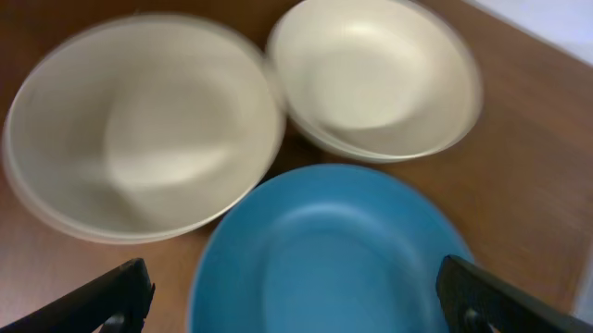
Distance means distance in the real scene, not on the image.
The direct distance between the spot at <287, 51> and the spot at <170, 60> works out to 0.12 m.
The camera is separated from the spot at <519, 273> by 0.27 m.
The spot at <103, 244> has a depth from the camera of 0.24 m.
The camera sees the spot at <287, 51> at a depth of 0.30 m.
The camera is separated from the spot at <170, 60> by 0.30 m.
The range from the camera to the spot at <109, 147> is 0.27 m.
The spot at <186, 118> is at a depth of 0.29 m.
